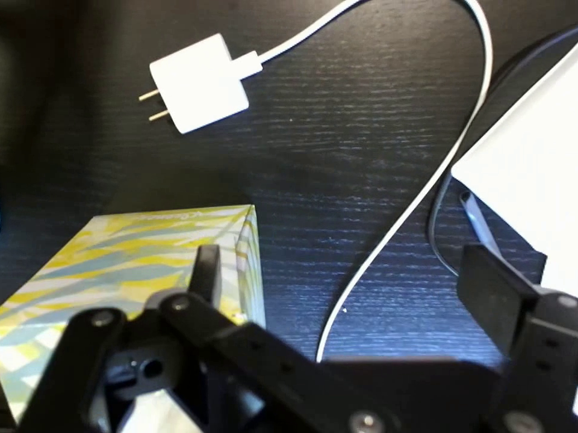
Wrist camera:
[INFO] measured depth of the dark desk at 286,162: 286 millimeters
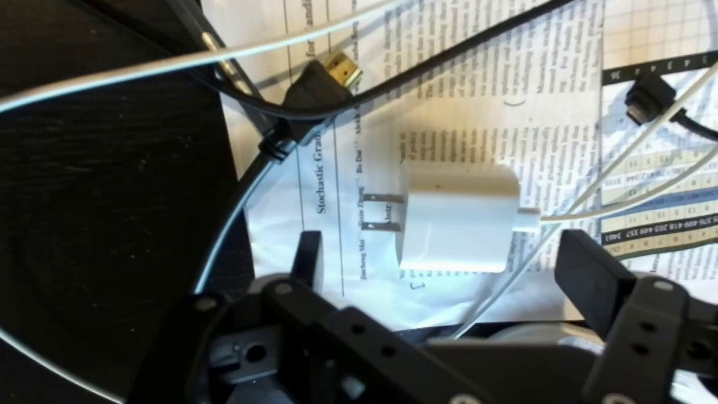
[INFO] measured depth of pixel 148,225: 195 millimeters
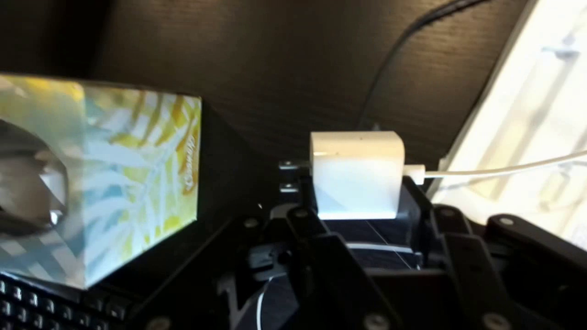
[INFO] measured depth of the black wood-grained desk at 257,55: 281 millimeters
